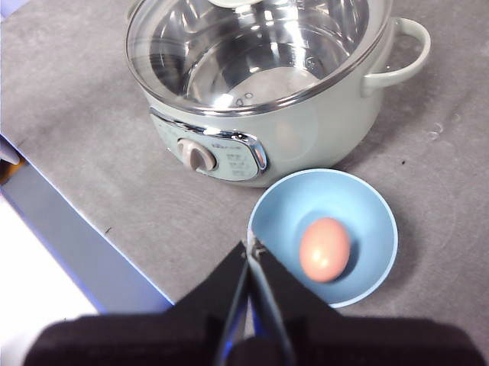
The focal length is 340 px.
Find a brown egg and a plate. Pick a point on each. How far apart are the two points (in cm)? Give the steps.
Brown egg: pixel (325, 248), depth: about 29.3 cm
Plate: pixel (372, 200), depth: about 29.7 cm
Difference across the image: about 5.9 cm
Depth difference = 29.7 - 29.3 = 0.4 cm
Total distance = sqrt(difference across the image^2 + depth difference^2) = sqrt(5.9^2 + 0.4^2) = 5.9 cm
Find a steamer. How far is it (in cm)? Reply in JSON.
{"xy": [306, 130], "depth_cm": 28.3}
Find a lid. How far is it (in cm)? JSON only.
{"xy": [252, 53], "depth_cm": 43.2}
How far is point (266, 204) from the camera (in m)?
0.319
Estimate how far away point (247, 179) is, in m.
0.320
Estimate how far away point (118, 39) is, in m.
0.566
